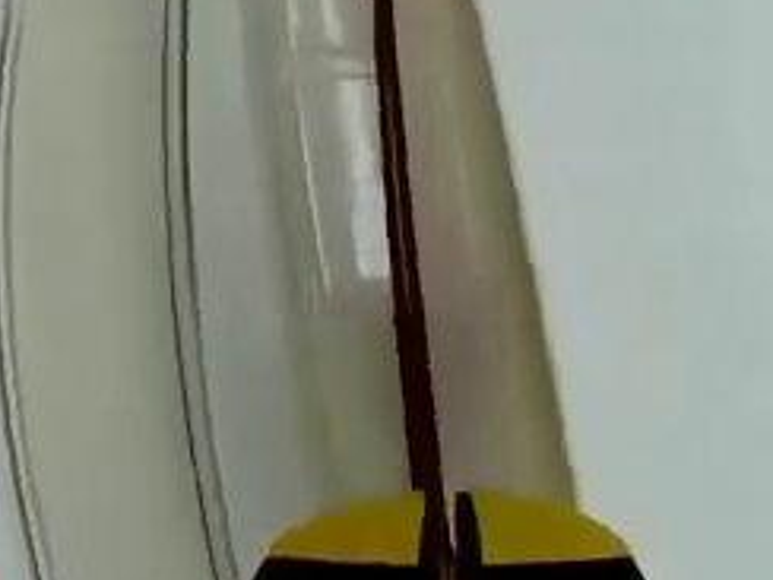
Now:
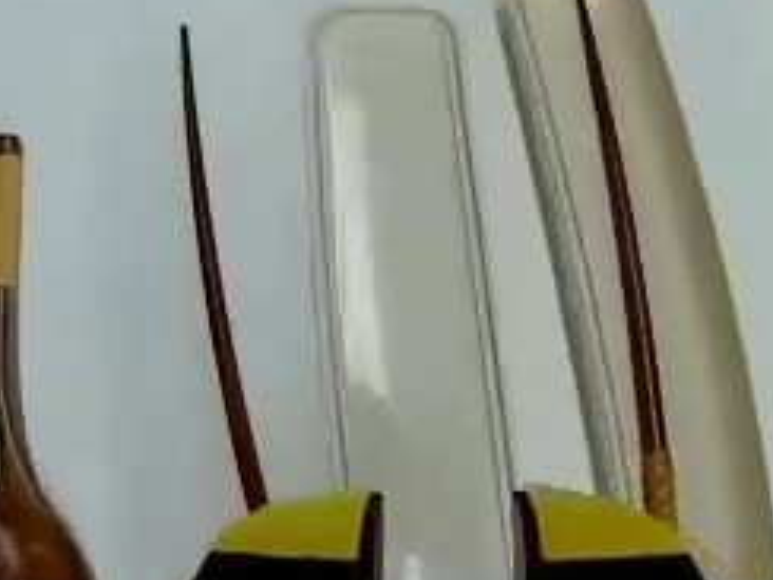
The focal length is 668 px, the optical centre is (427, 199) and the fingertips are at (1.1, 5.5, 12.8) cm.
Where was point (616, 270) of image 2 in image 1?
[381, 214]
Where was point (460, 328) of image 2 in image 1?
[136, 297]
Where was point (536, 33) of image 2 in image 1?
out of view
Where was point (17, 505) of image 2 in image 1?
out of view
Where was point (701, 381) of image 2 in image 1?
[494, 357]
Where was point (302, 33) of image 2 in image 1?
out of view
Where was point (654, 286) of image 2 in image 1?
[431, 235]
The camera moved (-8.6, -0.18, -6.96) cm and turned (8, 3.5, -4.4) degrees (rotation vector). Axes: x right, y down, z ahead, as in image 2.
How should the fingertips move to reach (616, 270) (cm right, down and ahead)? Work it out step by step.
In image 1: (381, 214)
Lens distortion: small
Without the rotation = (381, 214) rotated by (-8, -3.5, 4.4) degrees = (334, 303)
Disparity in x = 334 − 616 = -282 px
Pixels from centre = 334 − 427 = -93 px
Depth = (focal length × move right − pixels from centre × move ahead) ÷ disparity = (668 × (-8.6) − (-93) × (-6.96)) ÷ (-282) = (-5744.8 − 647.28) ÷ (-282) = -6392.08 ÷ (-282) = 22.7 cm
Right of the camera ≈ 6.6 cm
Down from the camera ≈ 2.5 cm
From the fingertips = (right, down, depth) − fingertips = (6.6, 2.5, 22.7) − (1.1, 5.5, 12.8) = (5.5, -3.0, 9.9) cm
Would closing now pinch that exact spot? no
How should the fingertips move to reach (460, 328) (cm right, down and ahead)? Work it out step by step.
In image 1: (136, 297)
Lens distortion: significant, but it mostly cancels in the depth
Without the rotation = (136, 297) rotated by (-8, -3.5, 4.4) degrees = (66, 373)
Disparity in x = 66 − 460 = -394 px
Pixels from centre = 66 − 427 = -361 px
Depth = (focal length × move right − pixels from centre × move ahead) ÷ disparity = (668 × (-8.6) − (-361) × (-6.96)) ÷ (-394) = (-5744.8 − 2512.56) ÷ (-394) = -8257.36 ÷ (-394) = 21.0 cm
Right of the camera = (x − centre x) × depth ÷ focal length = (460 − 427) × 21.0 ÷ 668 = 1.0 cm
Down from the camera = (y − centre y) × depth ÷ focal length = (328 − 199) × 21.0 ÷ 668 = 4.1 cm
From the fingertips = (right, down, depth) − fingertips = (1.0, 4.1, 21.0) − (1.1, 5.5, 12.8) = (-0.1, -1.4, 8.2) cm
Would closing now pinch that exact spot? no
